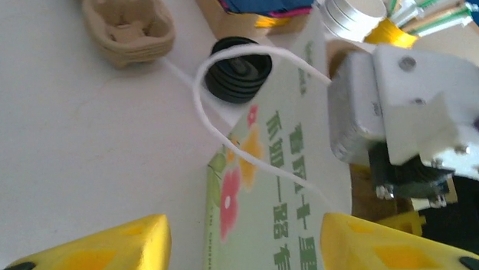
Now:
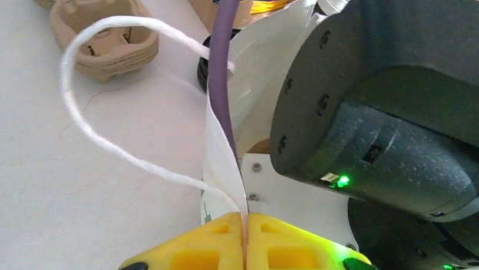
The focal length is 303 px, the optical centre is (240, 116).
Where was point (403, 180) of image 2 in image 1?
moved
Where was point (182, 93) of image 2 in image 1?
[188, 87]
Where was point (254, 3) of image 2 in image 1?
[259, 17]
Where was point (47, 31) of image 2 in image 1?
[72, 17]
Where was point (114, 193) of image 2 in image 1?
[121, 166]
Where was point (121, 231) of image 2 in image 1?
[125, 199]
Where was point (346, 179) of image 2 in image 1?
moved
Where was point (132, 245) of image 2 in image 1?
[134, 213]
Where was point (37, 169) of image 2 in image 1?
[54, 136]
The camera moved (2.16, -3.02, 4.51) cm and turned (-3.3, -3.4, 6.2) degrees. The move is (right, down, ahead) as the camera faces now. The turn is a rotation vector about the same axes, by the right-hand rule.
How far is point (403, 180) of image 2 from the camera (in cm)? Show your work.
Match in image 1: it moved, so can't triangulate
Estimated depth ~ 8.8 cm
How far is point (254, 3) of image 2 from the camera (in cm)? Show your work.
Match in image 1: (259, 17)
Lens distortion: small
Corrected for the turn = (259, 17) rotated by (3.3, 3.4, -6.2) degrees = (266, -6)
Parallax in x = 266 - 254 = 12 px
Pixels from centre = 266 - 240 = 26 px
Depth = (focal length * move right - pixels from centre * move ahead) / parallax = (303 * 2.16 - 26 * 4.51) / 12 = (654.48 - 117.26) / 12 = 537.22 / 12 = 44.8 cm
